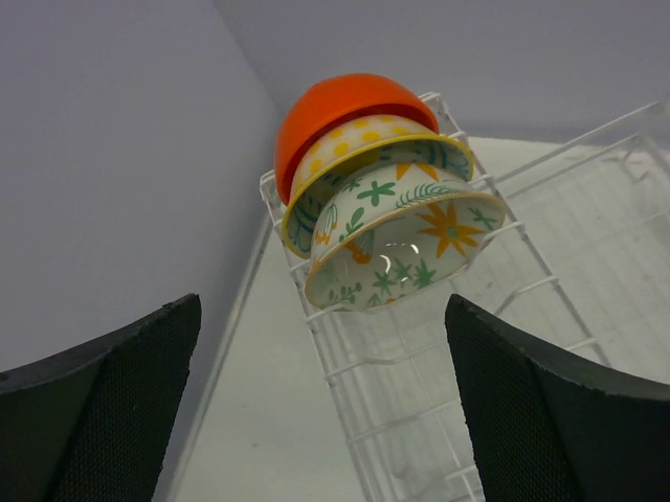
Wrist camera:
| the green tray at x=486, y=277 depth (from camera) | Not in frame |
